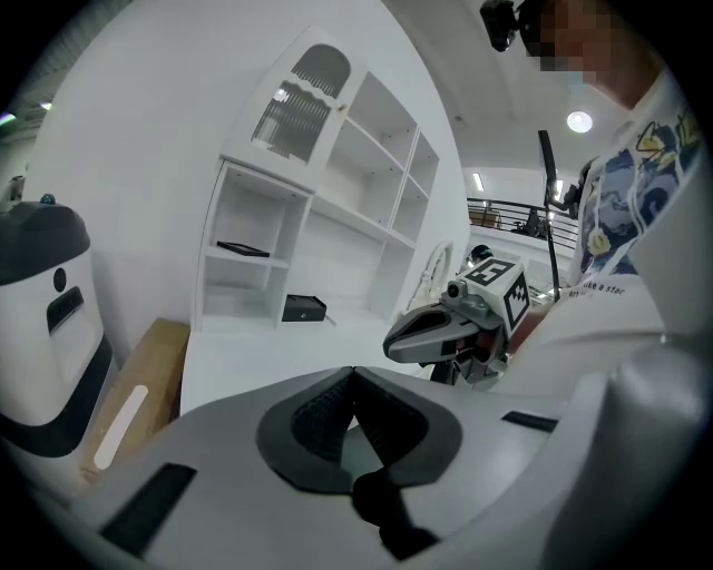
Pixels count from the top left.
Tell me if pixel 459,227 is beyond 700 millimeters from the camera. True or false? true
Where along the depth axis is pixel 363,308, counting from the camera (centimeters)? about 111.2 centimeters
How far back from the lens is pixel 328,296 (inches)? about 37.1 inches
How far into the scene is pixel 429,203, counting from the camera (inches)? about 35.4 inches
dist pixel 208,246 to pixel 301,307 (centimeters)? about 41.4 centimeters
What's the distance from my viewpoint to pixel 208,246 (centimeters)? about 38.4 centimeters
